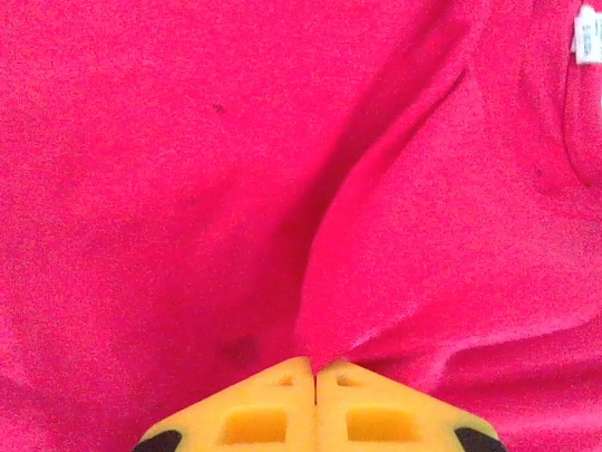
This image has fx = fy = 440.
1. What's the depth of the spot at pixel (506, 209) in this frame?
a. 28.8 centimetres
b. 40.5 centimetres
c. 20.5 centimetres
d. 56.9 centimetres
c.
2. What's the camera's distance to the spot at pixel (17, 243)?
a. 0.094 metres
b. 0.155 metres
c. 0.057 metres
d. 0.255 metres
b.
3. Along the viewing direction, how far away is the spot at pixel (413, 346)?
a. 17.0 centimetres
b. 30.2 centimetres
a.
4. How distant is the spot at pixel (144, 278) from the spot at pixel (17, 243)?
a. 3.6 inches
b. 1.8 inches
b.
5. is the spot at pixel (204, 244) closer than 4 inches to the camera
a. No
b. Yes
a.
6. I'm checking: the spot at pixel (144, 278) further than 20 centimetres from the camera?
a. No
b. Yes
a.
